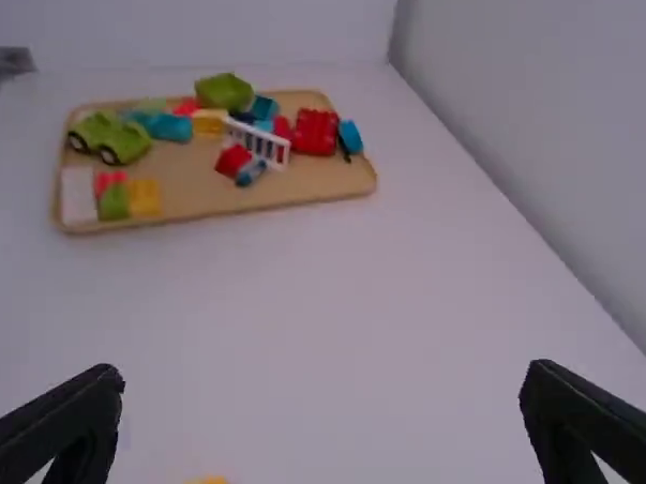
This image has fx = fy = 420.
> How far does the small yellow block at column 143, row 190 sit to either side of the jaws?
left by 202 millimetres
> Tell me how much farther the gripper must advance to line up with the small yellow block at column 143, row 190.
about 370 millimetres
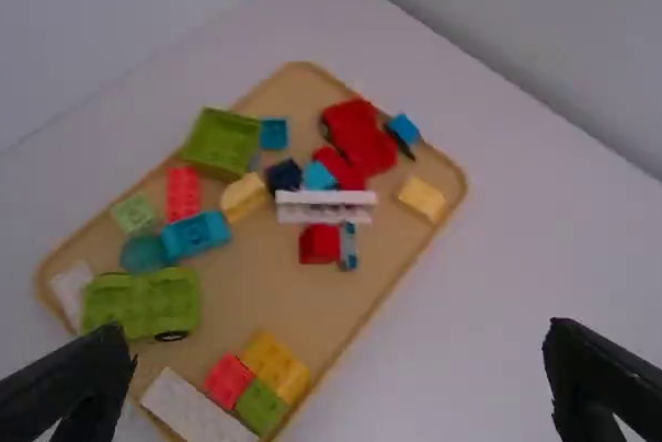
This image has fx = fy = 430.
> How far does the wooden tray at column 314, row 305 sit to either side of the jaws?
left by 22 millimetres
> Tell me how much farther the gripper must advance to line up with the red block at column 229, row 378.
about 176 millimetres
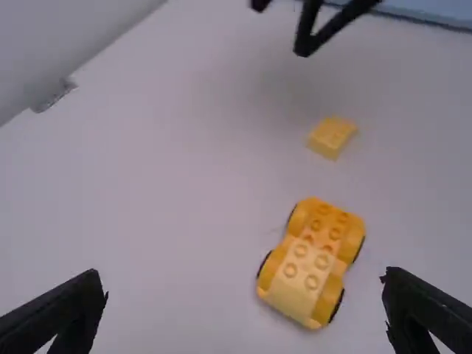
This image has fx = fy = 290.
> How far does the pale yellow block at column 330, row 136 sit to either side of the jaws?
right by 86 millimetres
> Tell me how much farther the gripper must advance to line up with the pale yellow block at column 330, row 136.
about 205 millimetres
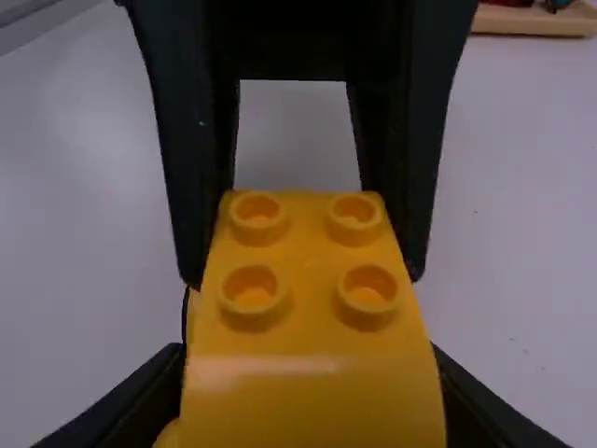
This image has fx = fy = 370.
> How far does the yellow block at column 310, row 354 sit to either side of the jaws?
right by 1 millimetre
